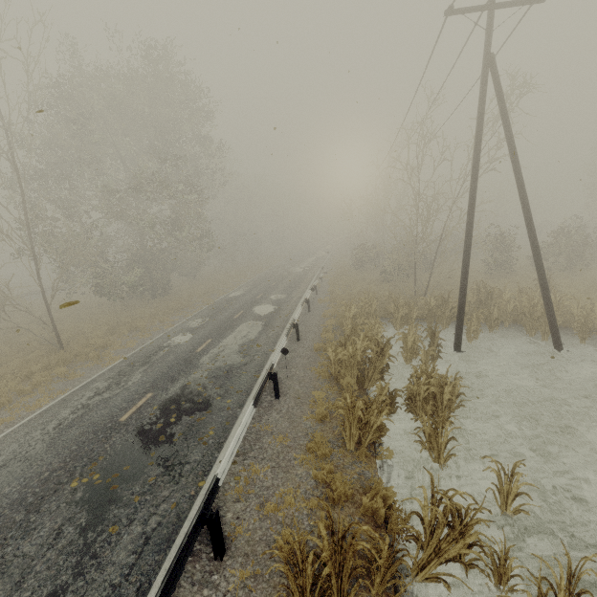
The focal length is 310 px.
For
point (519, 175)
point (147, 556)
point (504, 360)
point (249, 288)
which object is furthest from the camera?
point (249, 288)

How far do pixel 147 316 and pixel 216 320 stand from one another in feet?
20.3

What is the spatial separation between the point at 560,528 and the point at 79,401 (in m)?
13.5

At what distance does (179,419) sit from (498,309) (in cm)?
1451

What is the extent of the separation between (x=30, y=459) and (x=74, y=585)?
446 cm

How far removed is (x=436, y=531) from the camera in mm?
4978

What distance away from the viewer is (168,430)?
28.2 feet

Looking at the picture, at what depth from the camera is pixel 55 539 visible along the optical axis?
223 inches

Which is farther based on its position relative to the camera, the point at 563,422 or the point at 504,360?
the point at 504,360

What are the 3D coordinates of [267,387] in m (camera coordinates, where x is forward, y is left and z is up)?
(10.83, 1.11, -3.17)

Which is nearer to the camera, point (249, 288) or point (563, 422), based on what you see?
point (563, 422)

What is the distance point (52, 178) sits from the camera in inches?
754

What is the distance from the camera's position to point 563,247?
23075 mm

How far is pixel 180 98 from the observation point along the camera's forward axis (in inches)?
916

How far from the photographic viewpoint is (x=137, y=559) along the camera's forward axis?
5.27 m

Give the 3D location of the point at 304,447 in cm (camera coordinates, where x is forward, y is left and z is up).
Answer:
(787, -15, -382)

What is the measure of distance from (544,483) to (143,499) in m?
8.74

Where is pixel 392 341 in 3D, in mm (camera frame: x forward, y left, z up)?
(14888, -4550, -2072)

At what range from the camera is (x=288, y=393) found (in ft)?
34.2

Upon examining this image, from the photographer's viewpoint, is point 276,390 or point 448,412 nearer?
point 448,412

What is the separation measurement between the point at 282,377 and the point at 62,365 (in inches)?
426

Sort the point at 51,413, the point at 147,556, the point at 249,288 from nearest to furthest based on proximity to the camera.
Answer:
1. the point at 147,556
2. the point at 51,413
3. the point at 249,288
